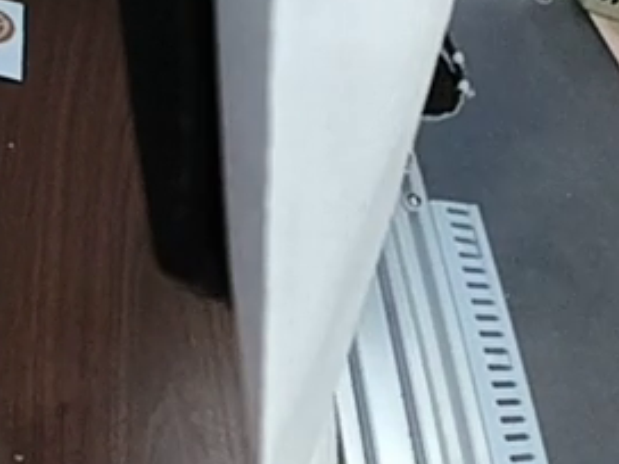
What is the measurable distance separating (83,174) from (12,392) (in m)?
0.132

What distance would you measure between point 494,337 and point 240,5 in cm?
41.7

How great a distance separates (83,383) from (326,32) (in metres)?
0.315

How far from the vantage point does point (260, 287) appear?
67mm

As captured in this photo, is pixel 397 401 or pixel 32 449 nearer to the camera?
pixel 32 449

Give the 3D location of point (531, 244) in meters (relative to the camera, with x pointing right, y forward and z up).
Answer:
(0.151, 0.509, -0.010)

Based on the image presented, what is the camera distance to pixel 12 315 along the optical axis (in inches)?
13.74

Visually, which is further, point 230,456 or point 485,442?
point 485,442

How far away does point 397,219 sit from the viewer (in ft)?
1.555

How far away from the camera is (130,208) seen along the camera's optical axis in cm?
40.8

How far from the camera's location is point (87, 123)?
0.425 meters

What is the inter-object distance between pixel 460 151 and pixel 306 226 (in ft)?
1.574

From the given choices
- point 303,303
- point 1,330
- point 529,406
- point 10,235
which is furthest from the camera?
point 529,406

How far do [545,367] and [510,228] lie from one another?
10.2cm

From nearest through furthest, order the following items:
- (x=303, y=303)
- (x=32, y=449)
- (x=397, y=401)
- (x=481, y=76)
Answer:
(x=303, y=303), (x=32, y=449), (x=397, y=401), (x=481, y=76)

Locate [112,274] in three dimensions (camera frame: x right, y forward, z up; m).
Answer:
(-0.100, 0.383, -0.023)

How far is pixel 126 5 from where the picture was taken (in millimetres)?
70

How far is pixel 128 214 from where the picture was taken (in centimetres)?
40.4

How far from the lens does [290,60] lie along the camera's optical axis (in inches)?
2.47

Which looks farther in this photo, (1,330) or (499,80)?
(499,80)

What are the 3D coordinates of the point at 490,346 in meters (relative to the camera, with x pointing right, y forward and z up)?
(0.108, 0.449, -0.070)

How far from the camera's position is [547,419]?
1.430 feet

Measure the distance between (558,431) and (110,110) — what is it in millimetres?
327
